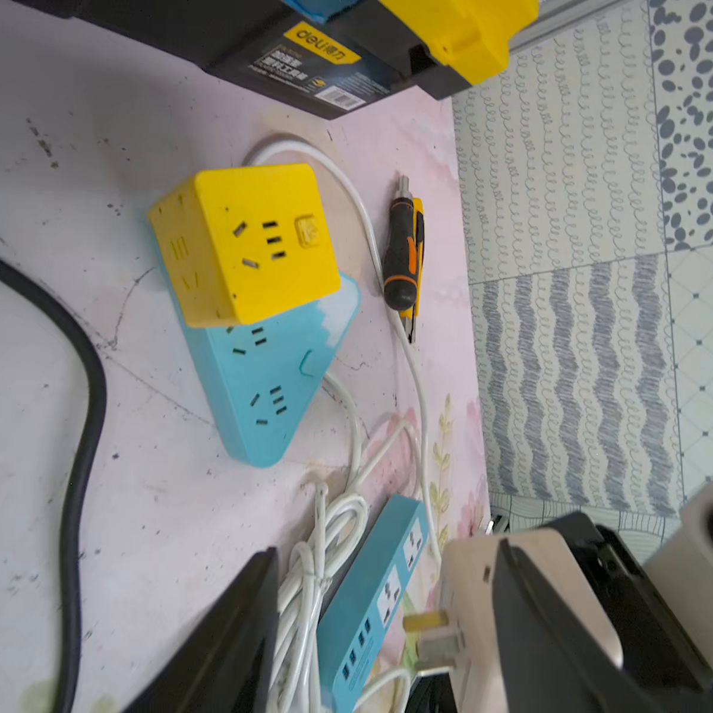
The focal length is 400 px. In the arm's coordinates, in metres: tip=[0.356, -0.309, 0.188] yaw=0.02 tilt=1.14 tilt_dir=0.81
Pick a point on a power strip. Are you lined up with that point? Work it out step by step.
Power strip: pixel (358, 617)
Going straight down, the gripper lands at: (84, 513)
Error right in the image ~ 0.178 m
Error up in the image ~ -0.087 m
Image right, in the arm's axes = (cos(yaw), sin(yaw)) = (cos(0.02), sin(0.02)) = (1.000, 0.020)
Image up, in the arm's axes = (-sin(yaw), cos(yaw)) = (-0.020, 1.000)
Move = error right * image right + error up * image up = 0.178 * (1.000, 0.020) + (-0.087) * (-0.020, 1.000) = (0.180, -0.083) m
New position = tip + move = (0.356, -0.309) + (0.180, -0.083) = (0.536, -0.392) m
Distance to move = sqrt(0.180**2 + (-0.083)**2) = 0.198 m
Lined up (within 0.02 m)? 0.198 >= 0.02, so no
